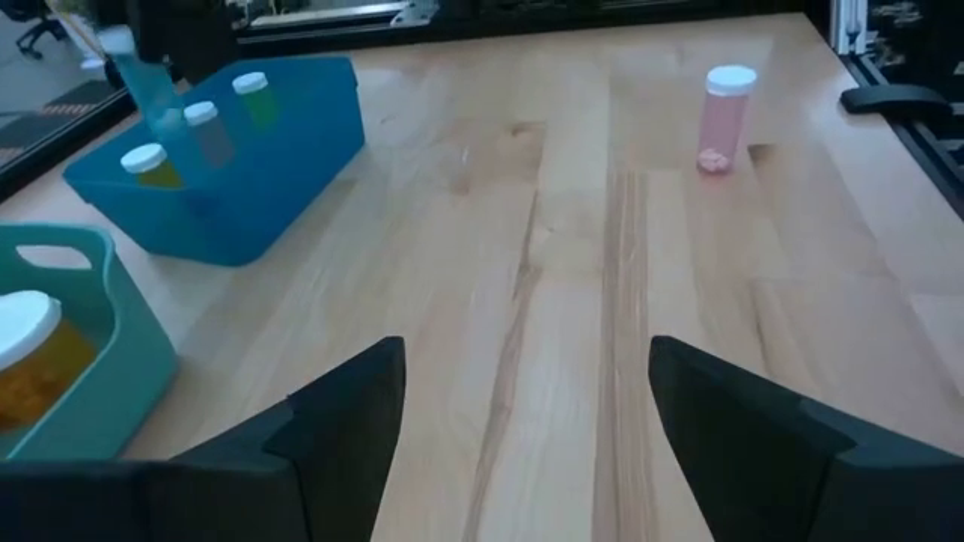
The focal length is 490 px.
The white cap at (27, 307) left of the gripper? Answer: yes
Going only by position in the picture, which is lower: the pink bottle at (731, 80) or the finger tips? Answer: the finger tips
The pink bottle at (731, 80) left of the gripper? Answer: no
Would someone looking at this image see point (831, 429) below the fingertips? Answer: yes
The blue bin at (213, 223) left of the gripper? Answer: yes
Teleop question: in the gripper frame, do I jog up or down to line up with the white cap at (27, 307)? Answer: down
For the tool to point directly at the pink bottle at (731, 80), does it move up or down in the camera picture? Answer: up
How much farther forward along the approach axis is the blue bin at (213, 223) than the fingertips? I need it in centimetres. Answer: ~18.7cm
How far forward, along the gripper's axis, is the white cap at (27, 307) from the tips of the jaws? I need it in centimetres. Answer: ~9.4cm
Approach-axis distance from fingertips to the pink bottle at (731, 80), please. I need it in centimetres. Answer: ~20.2cm
